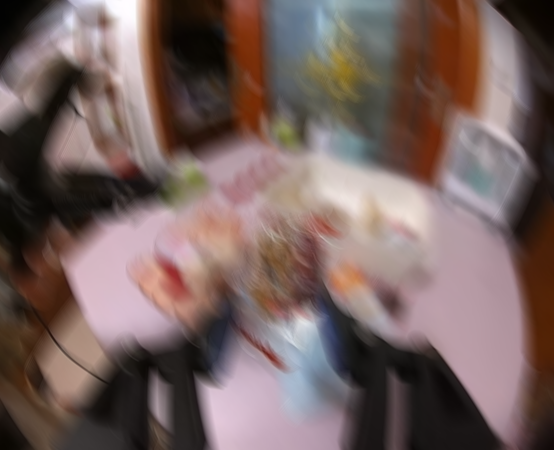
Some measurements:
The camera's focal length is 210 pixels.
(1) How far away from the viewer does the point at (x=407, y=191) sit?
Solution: About 0.427 m.
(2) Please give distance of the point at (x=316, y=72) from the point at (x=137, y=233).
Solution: About 0.786 m.
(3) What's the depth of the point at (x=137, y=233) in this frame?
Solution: About 0.443 m.
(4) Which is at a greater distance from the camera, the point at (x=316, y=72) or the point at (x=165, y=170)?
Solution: The point at (x=316, y=72).
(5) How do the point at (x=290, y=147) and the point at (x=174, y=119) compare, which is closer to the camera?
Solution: The point at (x=290, y=147).
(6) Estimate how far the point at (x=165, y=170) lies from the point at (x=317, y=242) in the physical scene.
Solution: About 0.155 m.
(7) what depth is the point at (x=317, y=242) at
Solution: About 0.111 m.
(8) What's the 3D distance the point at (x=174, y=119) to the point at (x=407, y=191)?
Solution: About 1.431 m.
